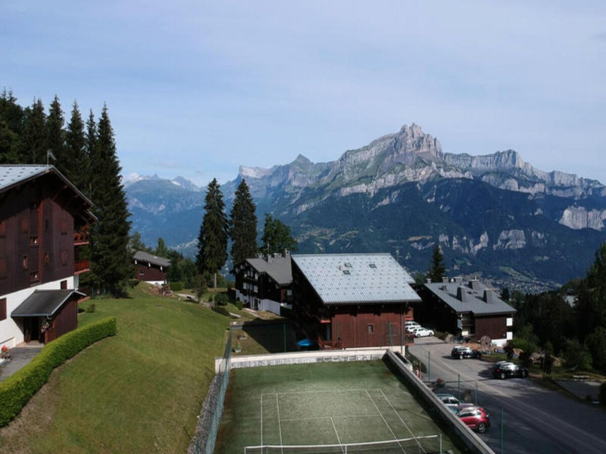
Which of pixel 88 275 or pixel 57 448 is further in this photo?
pixel 88 275

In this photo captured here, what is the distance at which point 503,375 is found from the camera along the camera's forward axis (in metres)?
48.2

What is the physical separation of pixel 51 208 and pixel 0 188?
9.84 meters

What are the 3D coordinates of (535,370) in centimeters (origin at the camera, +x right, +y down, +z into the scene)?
(2356, 1459, 5269)

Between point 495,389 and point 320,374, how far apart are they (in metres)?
16.1

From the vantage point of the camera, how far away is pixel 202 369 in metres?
42.7

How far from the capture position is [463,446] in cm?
2609

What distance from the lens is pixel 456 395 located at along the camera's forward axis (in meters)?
41.9

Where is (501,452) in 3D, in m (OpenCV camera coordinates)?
(10.89, 12.42, 28.52)

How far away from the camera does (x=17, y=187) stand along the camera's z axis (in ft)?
115

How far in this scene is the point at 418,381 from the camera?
35.1 m

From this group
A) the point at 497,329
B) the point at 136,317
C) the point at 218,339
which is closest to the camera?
the point at 136,317

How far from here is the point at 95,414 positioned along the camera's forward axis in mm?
25422

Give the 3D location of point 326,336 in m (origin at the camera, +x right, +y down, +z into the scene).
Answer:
(2.11, 9.62, 45.69)

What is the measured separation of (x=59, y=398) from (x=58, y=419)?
1.95 metres

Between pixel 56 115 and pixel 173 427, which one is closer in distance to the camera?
pixel 173 427

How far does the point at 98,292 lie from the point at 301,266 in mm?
30047

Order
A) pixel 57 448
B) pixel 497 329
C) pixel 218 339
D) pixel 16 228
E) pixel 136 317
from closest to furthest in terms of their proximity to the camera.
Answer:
pixel 57 448 → pixel 16 228 → pixel 136 317 → pixel 218 339 → pixel 497 329

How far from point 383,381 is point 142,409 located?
17.3 metres

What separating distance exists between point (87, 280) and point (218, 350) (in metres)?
19.2

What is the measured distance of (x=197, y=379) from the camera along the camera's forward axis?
39094 millimetres

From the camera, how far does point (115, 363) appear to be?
32.8 meters

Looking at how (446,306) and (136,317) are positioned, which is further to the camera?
(446,306)
